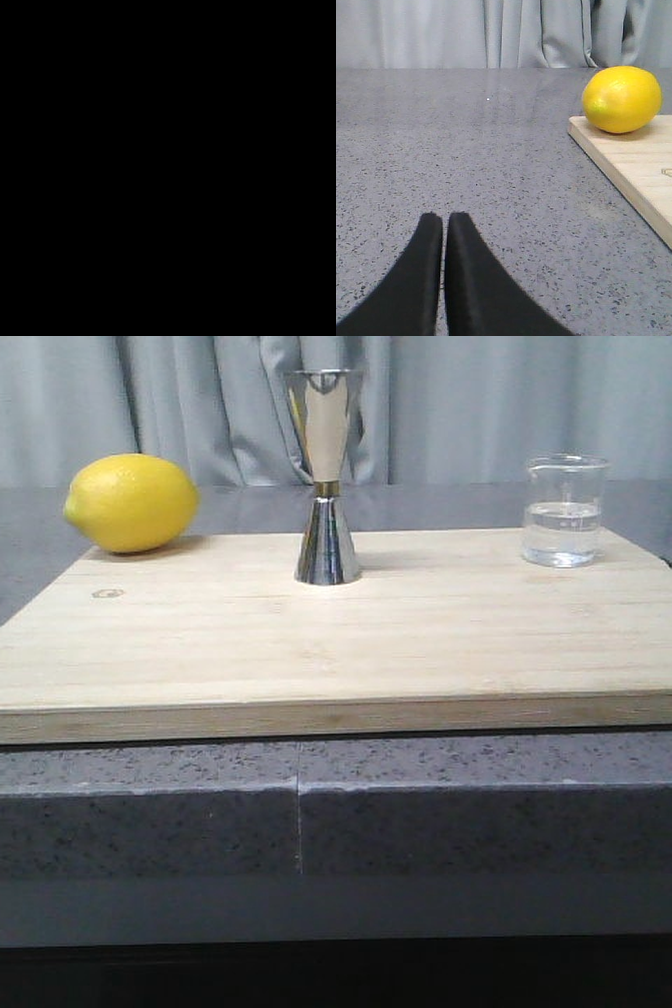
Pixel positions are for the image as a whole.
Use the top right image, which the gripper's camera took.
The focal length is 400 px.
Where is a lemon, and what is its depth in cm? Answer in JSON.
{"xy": [621, 98], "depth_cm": 36.5}
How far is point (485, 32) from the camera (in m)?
0.747
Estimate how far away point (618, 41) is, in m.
0.741
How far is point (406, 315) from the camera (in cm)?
6.5
